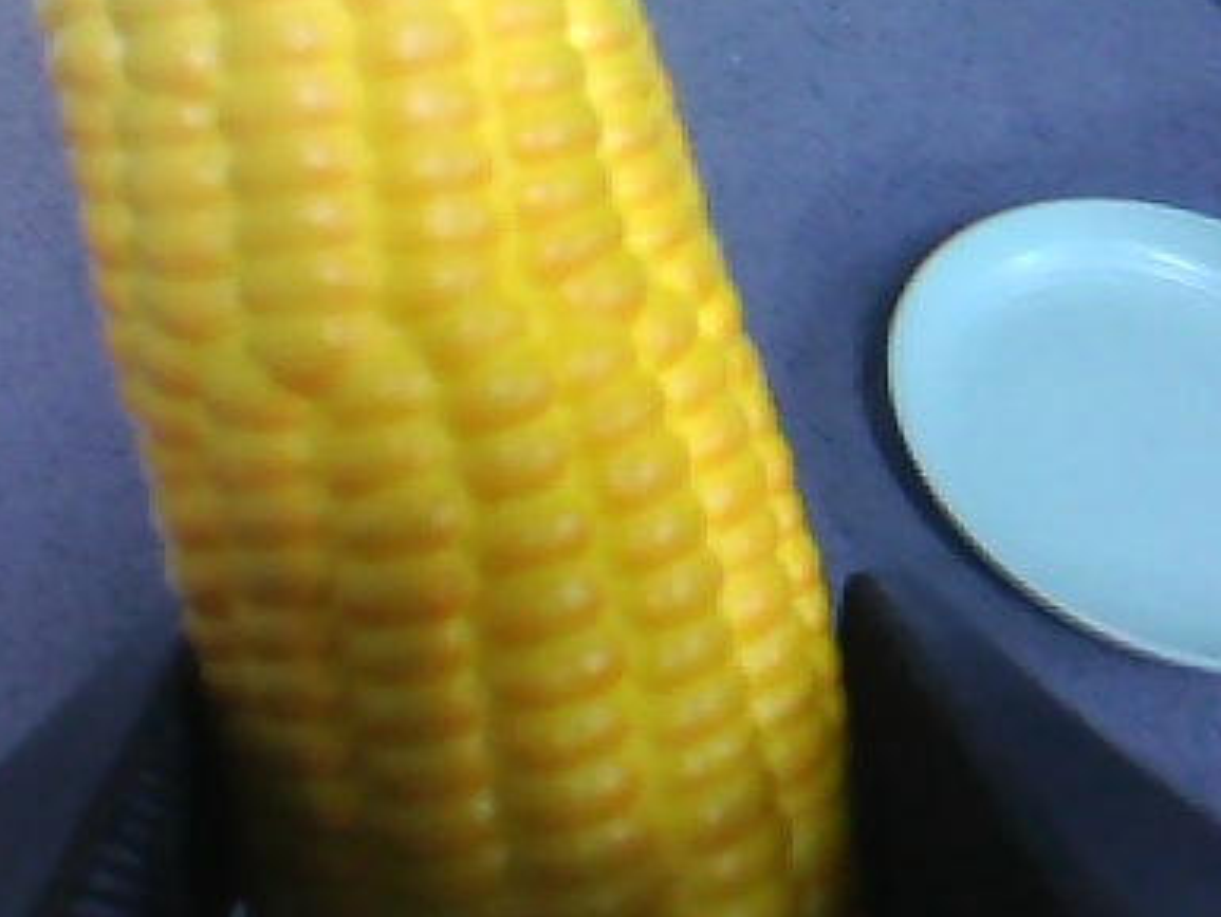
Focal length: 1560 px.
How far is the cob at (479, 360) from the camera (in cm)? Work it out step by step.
Actual size ≈ 3.9 cm
Opposite edges: (143, 443), (735, 298)
Apparent size = √((735 - 143)² + (443 - 298)²) = 609 px
Depth = focal length · actual size / apparent size = 1560 · 3.9 / 609 = 10.0 cm
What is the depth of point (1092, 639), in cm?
50.3
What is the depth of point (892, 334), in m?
0.547
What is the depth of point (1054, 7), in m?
0.720
